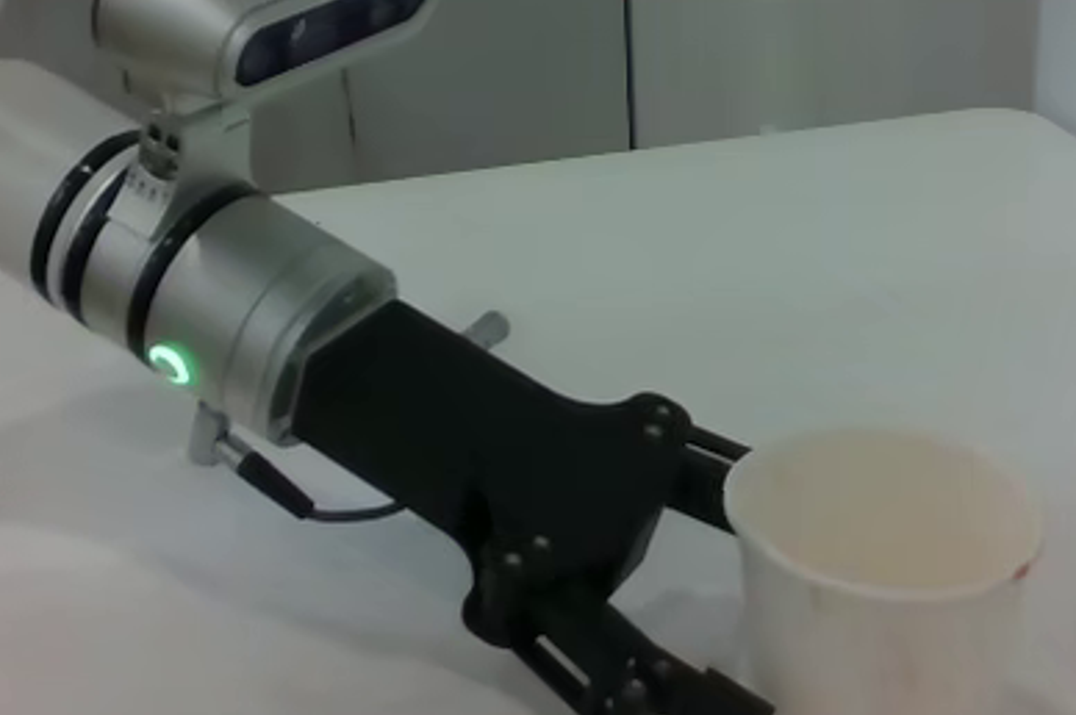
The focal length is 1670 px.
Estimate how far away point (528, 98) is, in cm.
188.6
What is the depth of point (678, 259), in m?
0.812
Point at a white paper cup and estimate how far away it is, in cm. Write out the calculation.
Pixel: (888, 627)
Edge pixels: (750, 640), (1010, 640)
Apparent size = 1010 - 750 = 260 px
Real size ≈ 6.7 cm
Depth = focal length · real size / apparent size = 1670 · 6.7 / 260 = 43.0 cm
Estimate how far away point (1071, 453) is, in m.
0.637
